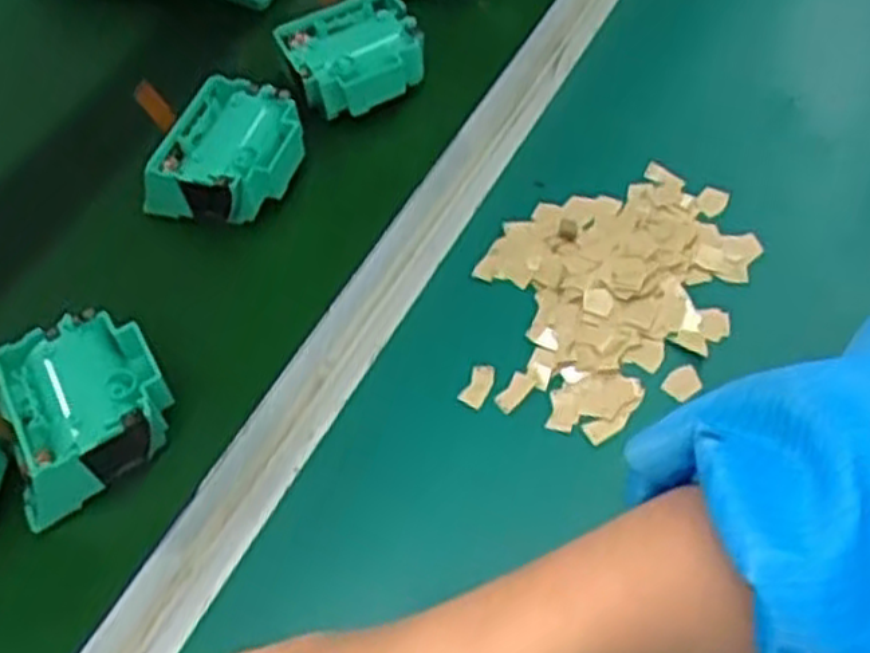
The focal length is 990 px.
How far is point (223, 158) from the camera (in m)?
0.502
